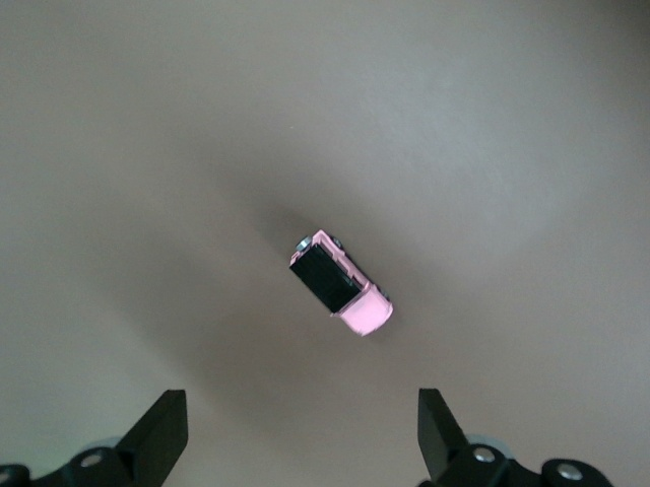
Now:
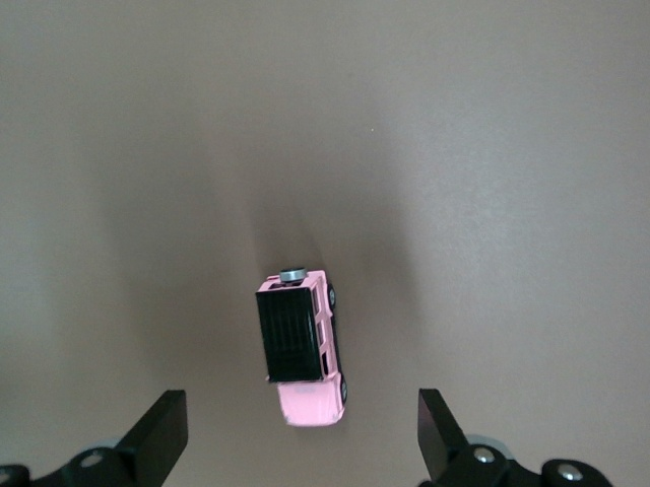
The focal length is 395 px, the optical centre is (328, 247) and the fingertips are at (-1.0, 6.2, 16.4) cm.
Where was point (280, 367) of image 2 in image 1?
[333, 301]
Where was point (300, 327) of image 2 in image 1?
[327, 269]
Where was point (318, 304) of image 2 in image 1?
[329, 250]
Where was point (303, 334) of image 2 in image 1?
[332, 272]
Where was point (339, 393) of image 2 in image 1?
[380, 294]
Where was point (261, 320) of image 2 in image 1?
[304, 282]
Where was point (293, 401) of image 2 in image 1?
[356, 319]
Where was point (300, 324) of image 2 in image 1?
[326, 267]
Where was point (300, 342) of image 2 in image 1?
[333, 278]
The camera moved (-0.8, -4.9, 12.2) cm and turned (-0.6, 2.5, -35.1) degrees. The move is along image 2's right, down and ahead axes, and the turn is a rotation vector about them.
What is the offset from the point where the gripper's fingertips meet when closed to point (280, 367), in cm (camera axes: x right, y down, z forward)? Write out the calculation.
In image 1: (333, 301)
Lens distortion: small
Without the rotation = (333, 301) rotated by (0.6, -2.5, 35.1) degrees = (286, 285)
Parallax in y = 285 - 367 = -82 px
Pixels from centre = 285 - 247 = 38 px
Depth = (focal length × move down - pixels from centre × move ahead) / parallax = (395 × (-4.9) - 38 × 12.2) / (-82) = (-1935.5 - 463.6) / (-82) = -2399.1 / (-82) = 29.3 cm
Right of the camera = (x - centre x) × depth / focal length = (280 - 328) × 29.3 / 395 = -3.6 cm
Down from the camera = (y - centre y) × depth / focal length = (367 - 247) × 29.3 / 395 = 8.9 cm
Offset = (right, down, depth) - fingertips = (-3.6, 8.9, 29.3) - (-1.0, 6.2, 16.4) = (-2.6, 2.7, 12.9) cm
Between the fingers? no
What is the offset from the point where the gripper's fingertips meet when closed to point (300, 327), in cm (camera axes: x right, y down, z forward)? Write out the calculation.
In image 1: (327, 269)
Lens distortion: small
Without the rotation = (327, 269) rotated by (0.6, -2.5, 35.1) degrees = (300, 255)
Parallax in y = 255 - 327 = -72 px
Pixels from centre = 255 - 247 = 8 px
Depth = (focal length × move down - pixels from centre × move ahead) / parallax = (395 × (-4.9) - 8 × 12.2) / (-72) = (-1935.5 - 97.6) / (-72) = -2033.1 / (-72) = 28.2 cm
Right of the camera = (x - centre x) × depth / focal length = (300 - 328) × 28.2 / 395 = -2.0 cm
Down from the camera = (y - centre y) × depth / focal length = (327 - 247) × 28.2 / 395 = 5.7 cm
Offset = (right, down, depth) - fingertips = (-2.0, 5.7, 28.2) - (-1.0, 6.2, 16.4) = (-1.0, -0.5, 11.8) cm
Between the fingers? no
